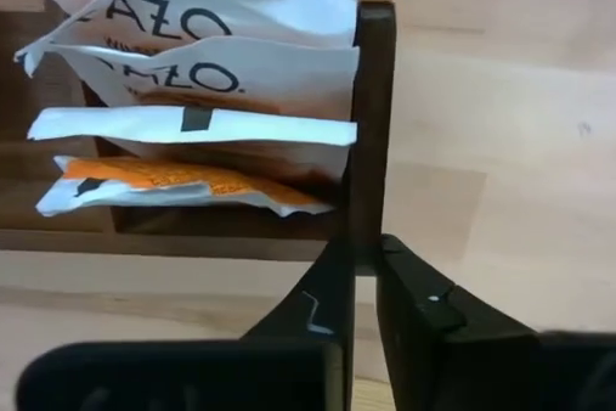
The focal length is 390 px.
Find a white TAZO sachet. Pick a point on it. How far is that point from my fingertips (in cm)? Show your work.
Where the fingertips would meet: at (371, 258), depth ≈ 10.9 cm
White TAZO sachet: at (158, 10), depth ≈ 8.5 cm
Ahead = object depth - fingertip depth = 8.5 - 10.9 = -2.4 cm
Right of the fingertips ≈ -4.9 cm
Down from the fingertips ≈ -5.8 cm
Straight-line distance = √(ahead² + right² + down²) = √((-2.4)² + (-4.9)² + (-5.8)²) = 8.0 cm
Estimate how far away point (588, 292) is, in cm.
19.3
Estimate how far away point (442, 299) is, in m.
0.068
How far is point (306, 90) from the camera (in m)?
0.092
